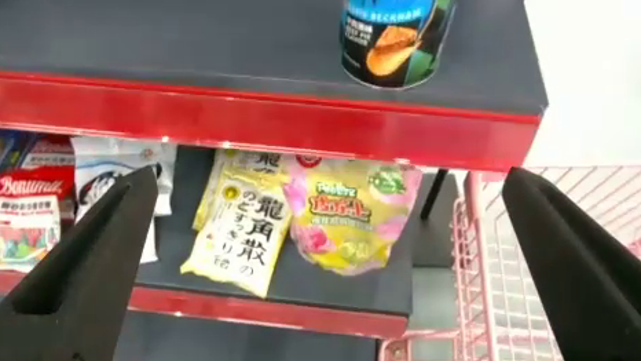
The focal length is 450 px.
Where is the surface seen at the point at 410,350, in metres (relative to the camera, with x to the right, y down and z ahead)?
(0.218, 0.416, 1.100)

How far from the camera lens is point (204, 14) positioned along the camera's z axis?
32.1cm

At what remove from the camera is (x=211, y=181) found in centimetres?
71.3

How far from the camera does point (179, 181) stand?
73.0 centimetres

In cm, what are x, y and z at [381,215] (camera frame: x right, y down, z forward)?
(7.2, 4.3, 54.8)

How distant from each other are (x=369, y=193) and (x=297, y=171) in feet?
0.30

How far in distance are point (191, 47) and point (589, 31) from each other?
1.94 metres

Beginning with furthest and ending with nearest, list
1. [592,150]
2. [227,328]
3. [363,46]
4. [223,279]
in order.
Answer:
[592,150]
[227,328]
[223,279]
[363,46]

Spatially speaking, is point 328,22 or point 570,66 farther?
point 570,66

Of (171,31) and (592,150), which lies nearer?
(171,31)

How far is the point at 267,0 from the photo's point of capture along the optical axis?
332 mm

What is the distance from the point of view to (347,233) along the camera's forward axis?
0.59 m

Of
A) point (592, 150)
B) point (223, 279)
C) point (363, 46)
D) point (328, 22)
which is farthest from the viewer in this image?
point (592, 150)

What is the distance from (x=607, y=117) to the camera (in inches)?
64.22

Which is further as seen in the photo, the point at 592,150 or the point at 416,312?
the point at 592,150

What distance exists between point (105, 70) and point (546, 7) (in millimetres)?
1978

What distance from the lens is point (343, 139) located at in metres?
0.29

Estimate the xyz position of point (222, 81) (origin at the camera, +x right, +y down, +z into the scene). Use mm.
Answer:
(-62, -61, 279)

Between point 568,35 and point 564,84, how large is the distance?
9.73 inches

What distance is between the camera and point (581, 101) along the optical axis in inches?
65.16

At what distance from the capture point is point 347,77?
28.1cm

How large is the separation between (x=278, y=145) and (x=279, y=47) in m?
0.07

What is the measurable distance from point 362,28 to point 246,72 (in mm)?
78
